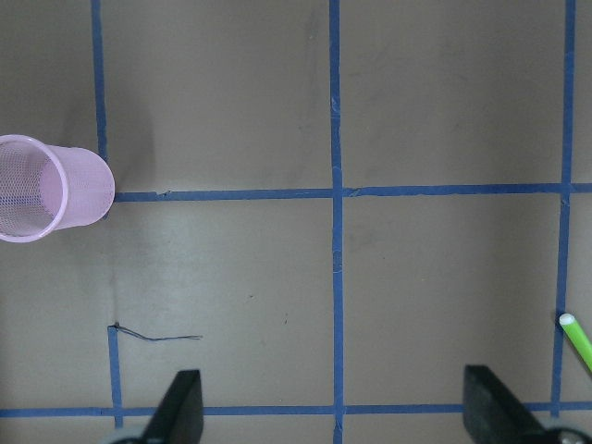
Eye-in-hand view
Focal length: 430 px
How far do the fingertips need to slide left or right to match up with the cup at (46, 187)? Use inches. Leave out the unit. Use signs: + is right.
-10.9
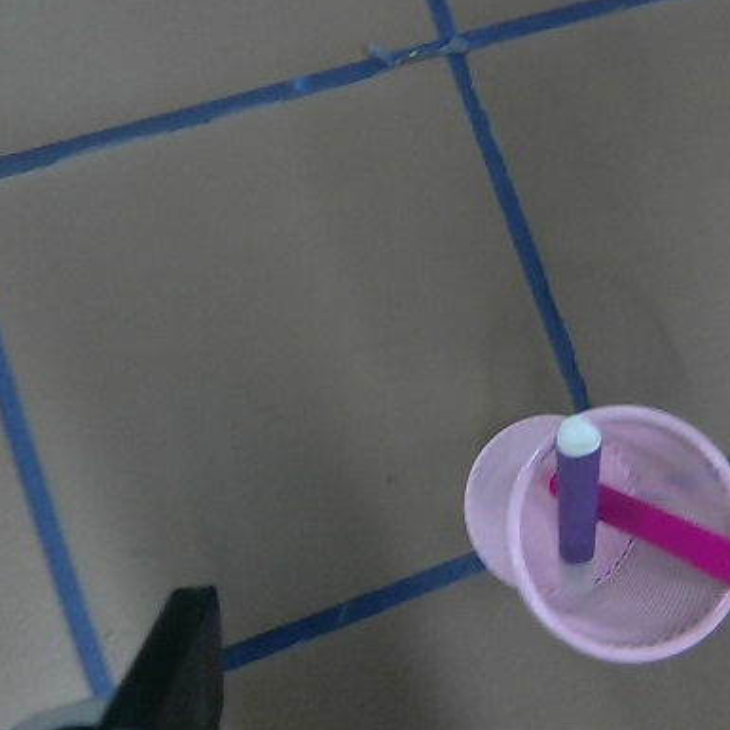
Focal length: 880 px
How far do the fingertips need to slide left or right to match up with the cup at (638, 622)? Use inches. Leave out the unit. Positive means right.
2.8
